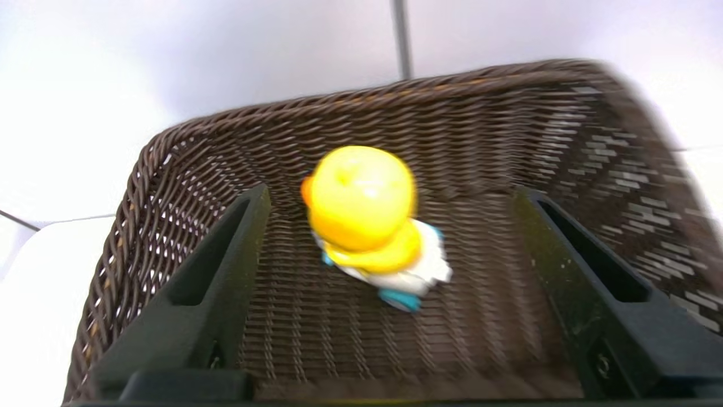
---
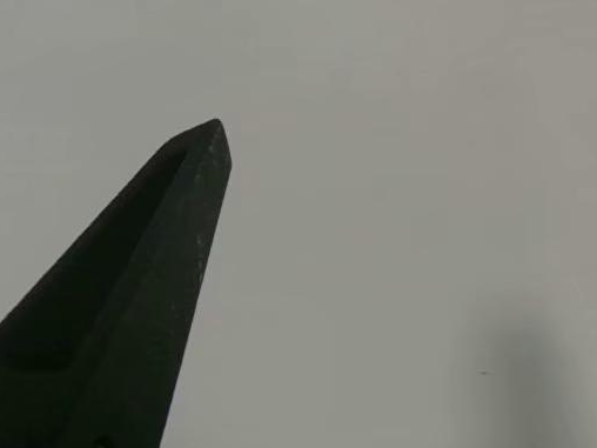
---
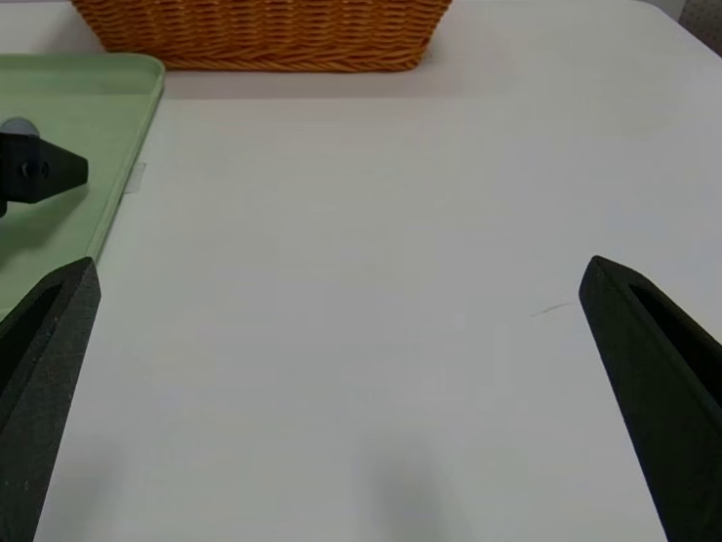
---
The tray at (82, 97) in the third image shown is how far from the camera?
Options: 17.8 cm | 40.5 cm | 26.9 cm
40.5 cm
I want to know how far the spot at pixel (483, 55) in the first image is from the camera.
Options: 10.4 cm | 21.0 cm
21.0 cm
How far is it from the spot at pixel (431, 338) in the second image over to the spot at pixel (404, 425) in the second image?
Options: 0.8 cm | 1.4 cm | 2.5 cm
2.5 cm
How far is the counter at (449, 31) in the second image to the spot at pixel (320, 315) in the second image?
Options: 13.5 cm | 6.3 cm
13.5 cm
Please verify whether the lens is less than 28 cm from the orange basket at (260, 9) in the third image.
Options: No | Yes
No
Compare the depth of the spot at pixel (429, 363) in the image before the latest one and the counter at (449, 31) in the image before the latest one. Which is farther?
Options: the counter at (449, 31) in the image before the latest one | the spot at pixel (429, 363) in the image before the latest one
the counter at (449, 31) in the image before the latest one
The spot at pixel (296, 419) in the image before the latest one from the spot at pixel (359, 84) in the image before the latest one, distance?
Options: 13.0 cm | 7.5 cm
13.0 cm
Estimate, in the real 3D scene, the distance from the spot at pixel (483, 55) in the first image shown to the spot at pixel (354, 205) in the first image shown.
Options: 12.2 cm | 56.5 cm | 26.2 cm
12.2 cm
